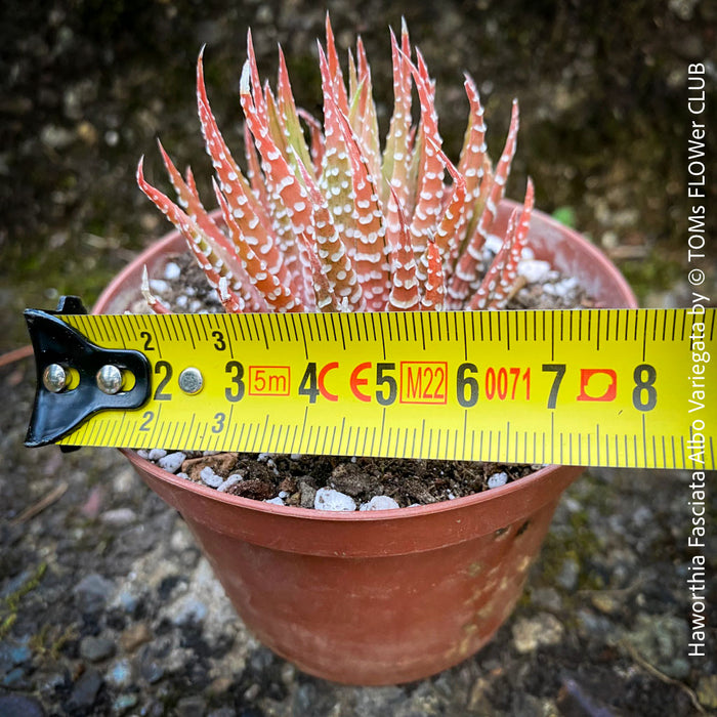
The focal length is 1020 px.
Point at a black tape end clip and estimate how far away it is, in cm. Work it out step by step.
Pixel: (78, 376)
Edge pixels: (59, 300), (90, 415)
Size in pixels = sqrt((90 - 59)**2 + (415 - 300)**2) = 119 px
Actual size ~ 1.6 cm
Depth = focal length * actual size / size in pixels = 1020 * 1.6 / 119 = 13.7 cm
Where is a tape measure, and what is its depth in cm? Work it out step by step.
Pixel: (384, 382)
Edge pixels: (41, 377), (712, 387)
Size in pixels = sqrt((712 - 41)**2 + (387 - 377)**2) = 671 px
Actual size ~ 8.5 cm
Depth = focal length * actual size / size in pixels = 1020 * 8.5 / 671 = 12.9 cm
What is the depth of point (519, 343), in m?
0.127
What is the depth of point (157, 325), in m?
0.135
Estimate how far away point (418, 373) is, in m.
0.129
